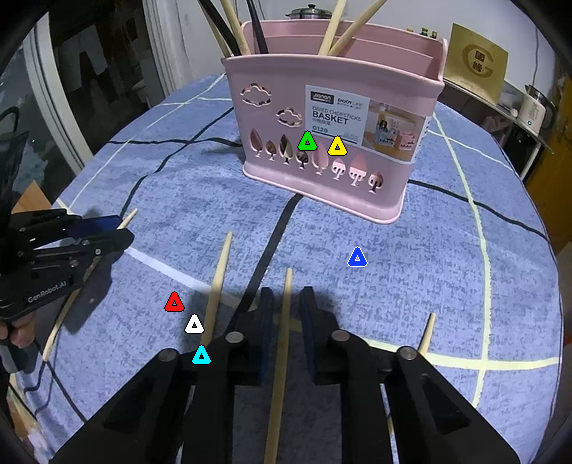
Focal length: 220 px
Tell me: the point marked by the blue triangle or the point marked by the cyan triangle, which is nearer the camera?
the point marked by the cyan triangle
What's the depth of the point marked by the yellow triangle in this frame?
13.0 cm
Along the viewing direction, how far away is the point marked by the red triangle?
12.8 cm
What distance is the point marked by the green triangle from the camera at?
13.8 cm
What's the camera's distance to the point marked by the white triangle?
11.9 cm
